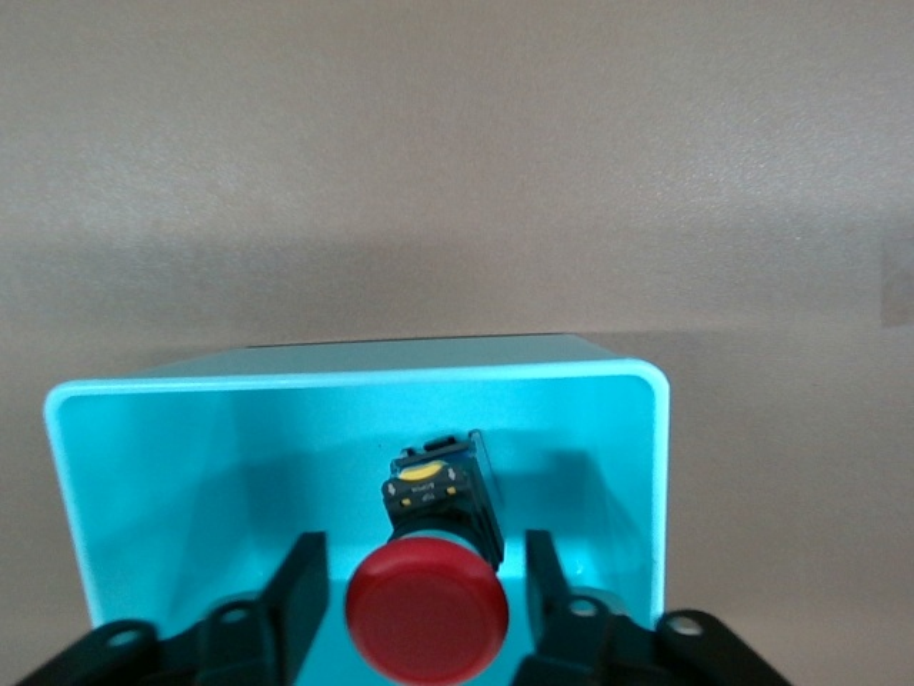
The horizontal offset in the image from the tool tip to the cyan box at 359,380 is 0.013 m left.
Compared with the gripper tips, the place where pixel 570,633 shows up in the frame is lower.
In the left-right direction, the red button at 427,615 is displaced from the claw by 0.003 m right.
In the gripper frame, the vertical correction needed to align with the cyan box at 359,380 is 0.058 m up.
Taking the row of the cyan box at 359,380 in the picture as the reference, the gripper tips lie below it.
